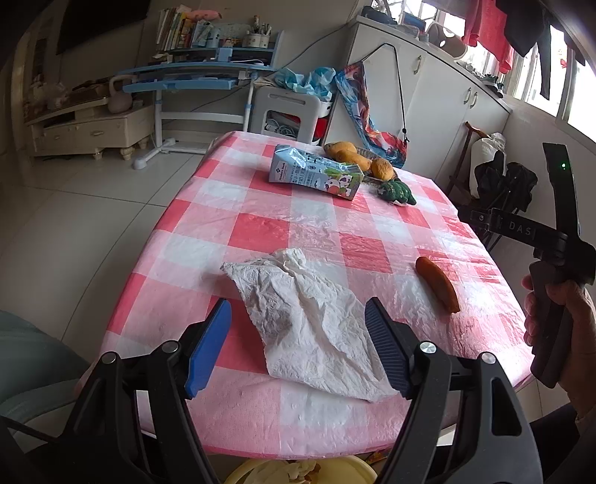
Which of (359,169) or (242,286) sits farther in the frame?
(359,169)

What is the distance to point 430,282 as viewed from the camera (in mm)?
222

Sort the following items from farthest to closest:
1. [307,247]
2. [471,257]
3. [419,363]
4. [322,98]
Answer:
[322,98], [471,257], [307,247], [419,363]

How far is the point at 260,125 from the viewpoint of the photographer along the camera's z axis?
1.13 metres

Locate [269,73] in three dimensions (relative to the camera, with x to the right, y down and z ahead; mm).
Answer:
(-151, -933, 1016)

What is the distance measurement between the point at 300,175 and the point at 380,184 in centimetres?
15.4

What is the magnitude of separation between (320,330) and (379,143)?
1.21 metres

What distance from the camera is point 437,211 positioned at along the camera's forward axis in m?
0.38

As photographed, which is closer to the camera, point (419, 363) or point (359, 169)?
point (419, 363)

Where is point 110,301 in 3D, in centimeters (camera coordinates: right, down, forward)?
(-57.0, 18.0, 51.1)

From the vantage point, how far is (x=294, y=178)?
29.1 centimetres

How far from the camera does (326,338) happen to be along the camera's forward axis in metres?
0.15

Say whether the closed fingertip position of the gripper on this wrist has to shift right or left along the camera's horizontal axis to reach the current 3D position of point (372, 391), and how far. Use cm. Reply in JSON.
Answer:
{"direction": "right", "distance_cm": 5.3}

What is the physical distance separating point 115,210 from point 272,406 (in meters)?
1.06

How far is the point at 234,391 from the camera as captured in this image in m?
0.11

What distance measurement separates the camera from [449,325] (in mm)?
186

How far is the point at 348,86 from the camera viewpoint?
0.94 metres

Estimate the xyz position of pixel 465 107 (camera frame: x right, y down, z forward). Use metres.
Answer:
(1.040, -0.831, 0.947)

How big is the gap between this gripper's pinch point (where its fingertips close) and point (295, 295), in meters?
0.03

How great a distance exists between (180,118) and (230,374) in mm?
1471

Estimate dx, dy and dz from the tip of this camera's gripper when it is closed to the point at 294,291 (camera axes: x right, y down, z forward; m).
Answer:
(-0.001, 0.001, 0.032)

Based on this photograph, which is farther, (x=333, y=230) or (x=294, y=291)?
(x=333, y=230)

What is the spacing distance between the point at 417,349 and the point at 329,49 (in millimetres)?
1507

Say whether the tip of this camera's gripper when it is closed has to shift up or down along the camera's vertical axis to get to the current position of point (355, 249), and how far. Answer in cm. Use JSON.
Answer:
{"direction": "up", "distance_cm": 2.7}

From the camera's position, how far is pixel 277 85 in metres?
0.99

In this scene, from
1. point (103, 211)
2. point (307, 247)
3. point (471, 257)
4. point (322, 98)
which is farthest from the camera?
point (322, 98)

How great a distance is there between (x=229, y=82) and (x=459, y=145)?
1.39m
